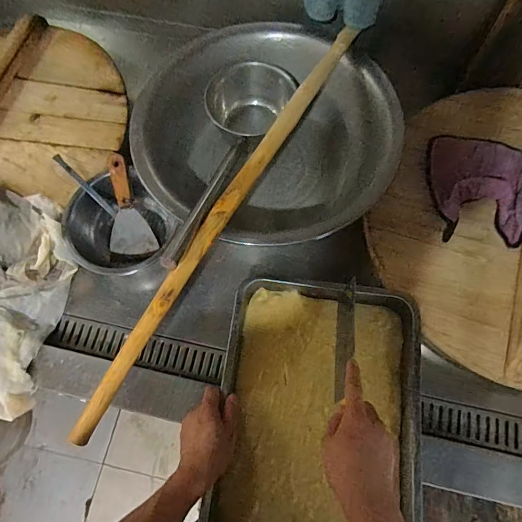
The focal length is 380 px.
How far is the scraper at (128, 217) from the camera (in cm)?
70.5
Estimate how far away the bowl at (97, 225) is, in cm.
70.9
